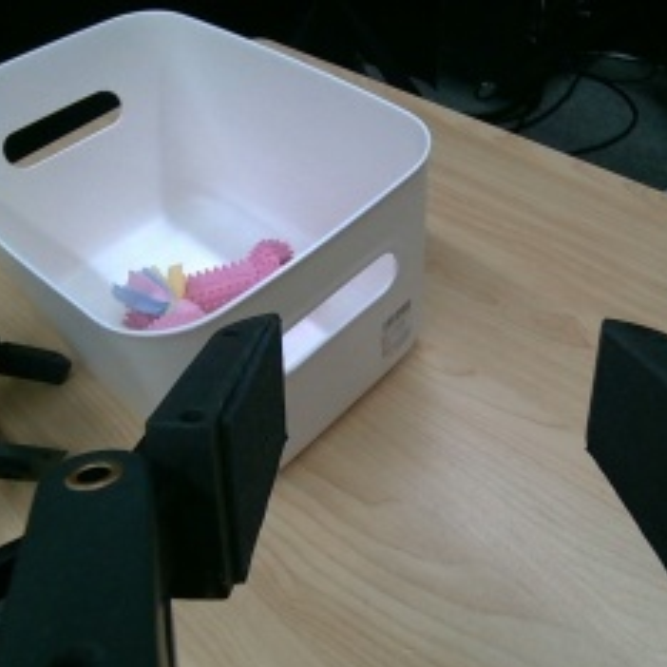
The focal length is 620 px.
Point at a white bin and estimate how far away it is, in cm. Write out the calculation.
Position in the image: (169, 32)
Endpoints: (62, 38), (377, 380)
Size in pixels = sqrt((377 - 62)**2 + (380 - 38)**2) = 465 px
Real size ~ 28.6 cm
Distance from the camera = focal length * real size / size in pixels = 620 * 28.6 / 465 = 38.1 cm
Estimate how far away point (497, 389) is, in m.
0.380
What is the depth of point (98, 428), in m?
0.374
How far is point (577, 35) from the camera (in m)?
1.760
